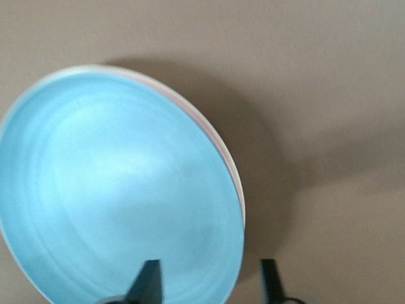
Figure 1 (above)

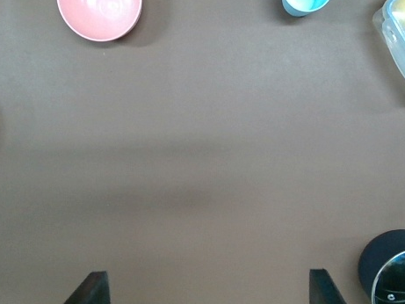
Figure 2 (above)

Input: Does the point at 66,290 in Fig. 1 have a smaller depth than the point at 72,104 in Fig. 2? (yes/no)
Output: Yes.
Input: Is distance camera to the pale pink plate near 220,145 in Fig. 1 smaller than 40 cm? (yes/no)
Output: Yes.
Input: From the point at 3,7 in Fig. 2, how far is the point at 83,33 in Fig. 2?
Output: 16.9 cm.
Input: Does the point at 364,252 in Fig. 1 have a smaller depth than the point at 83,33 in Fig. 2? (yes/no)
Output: Yes.
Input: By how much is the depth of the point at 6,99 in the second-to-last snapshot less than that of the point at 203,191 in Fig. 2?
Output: 35.9 cm.
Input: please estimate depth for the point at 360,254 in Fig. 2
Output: 62.4 cm.
